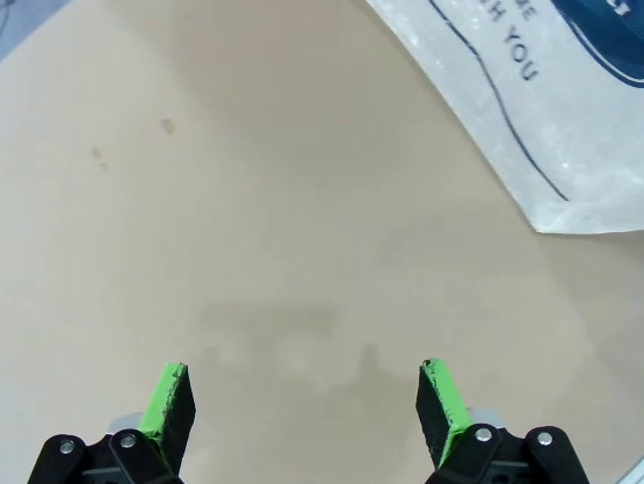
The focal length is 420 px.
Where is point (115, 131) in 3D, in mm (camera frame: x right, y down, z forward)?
(-148, -79, 270)

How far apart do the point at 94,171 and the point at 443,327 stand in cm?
25.7

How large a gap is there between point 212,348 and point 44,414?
5.99 inches

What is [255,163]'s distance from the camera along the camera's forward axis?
260mm

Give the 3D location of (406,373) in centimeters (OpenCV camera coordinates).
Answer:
(5.0, 7.7, 23.7)

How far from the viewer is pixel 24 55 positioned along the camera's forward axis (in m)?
0.289

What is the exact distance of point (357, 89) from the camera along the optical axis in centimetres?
26.1

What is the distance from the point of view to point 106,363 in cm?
24.8

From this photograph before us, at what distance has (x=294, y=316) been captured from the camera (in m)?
0.246

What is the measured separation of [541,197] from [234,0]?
0.260 m

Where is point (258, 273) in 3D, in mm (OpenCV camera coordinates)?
(-38, 19, 251)

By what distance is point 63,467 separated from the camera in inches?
2.96

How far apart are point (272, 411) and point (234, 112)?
192 mm

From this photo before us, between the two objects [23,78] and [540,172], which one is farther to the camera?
[23,78]

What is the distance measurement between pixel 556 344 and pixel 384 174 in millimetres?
154

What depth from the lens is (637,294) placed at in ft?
0.764

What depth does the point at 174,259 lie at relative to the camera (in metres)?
0.255

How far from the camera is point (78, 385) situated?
0.811ft

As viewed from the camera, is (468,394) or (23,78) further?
(23,78)

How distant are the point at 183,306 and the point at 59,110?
0.190 meters
